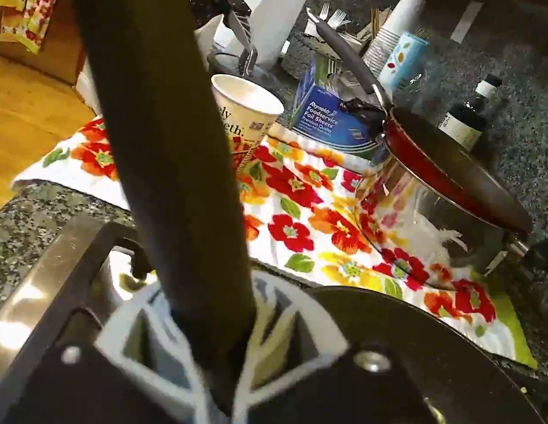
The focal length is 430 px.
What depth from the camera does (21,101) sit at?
1982 mm

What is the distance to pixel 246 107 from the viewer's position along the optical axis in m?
0.439

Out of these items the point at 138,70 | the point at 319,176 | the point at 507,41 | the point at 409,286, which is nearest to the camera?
the point at 138,70

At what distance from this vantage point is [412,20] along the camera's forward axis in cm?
105.3

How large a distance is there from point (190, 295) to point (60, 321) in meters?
0.180

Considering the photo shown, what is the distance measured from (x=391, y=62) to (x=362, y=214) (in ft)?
1.882

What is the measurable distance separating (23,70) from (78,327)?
2.595 m

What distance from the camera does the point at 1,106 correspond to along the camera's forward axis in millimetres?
1866

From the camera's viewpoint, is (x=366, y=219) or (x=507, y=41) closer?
(x=366, y=219)

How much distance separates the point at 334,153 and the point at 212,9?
0.935ft

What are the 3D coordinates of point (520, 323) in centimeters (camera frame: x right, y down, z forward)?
(30.5, 14.0, 52.7)

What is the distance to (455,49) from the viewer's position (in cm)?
104.1

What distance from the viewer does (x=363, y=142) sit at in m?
0.672

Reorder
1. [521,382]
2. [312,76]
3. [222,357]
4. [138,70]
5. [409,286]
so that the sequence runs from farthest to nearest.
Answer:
[312,76] → [409,286] → [521,382] → [222,357] → [138,70]

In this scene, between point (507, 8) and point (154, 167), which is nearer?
point (154, 167)

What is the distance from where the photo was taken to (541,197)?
63.3 cm

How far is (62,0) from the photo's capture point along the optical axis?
2.014 meters

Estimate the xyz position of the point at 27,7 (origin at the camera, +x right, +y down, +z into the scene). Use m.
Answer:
(-1.354, -1.122, 2.012)

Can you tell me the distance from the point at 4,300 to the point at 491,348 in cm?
44.7

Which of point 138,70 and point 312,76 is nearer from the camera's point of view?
point 138,70

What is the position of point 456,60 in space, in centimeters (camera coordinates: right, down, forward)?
(46.0, -36.7, 102.1)

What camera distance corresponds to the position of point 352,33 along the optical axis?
1.434 metres
